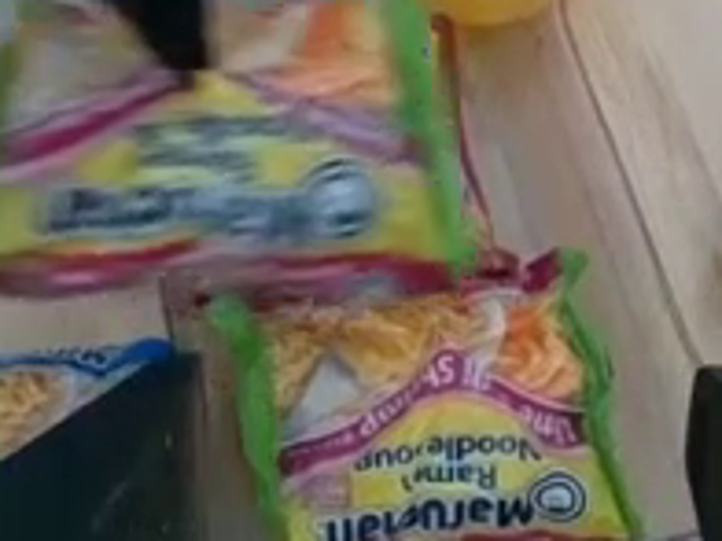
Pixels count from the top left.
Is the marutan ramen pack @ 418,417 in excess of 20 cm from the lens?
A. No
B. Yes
B
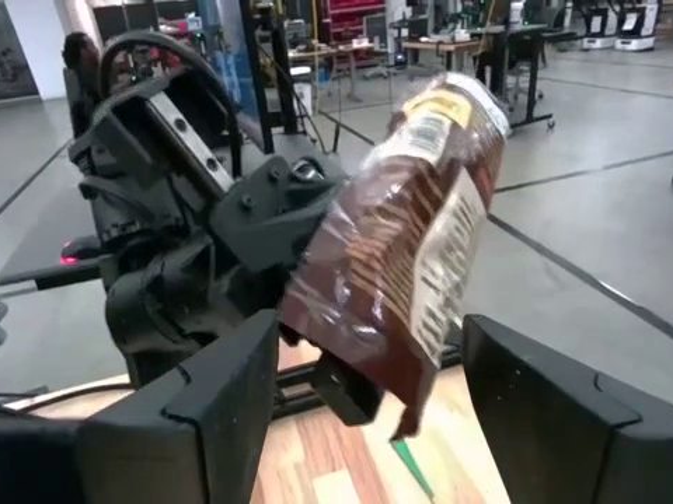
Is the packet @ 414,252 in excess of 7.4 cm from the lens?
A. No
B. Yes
B
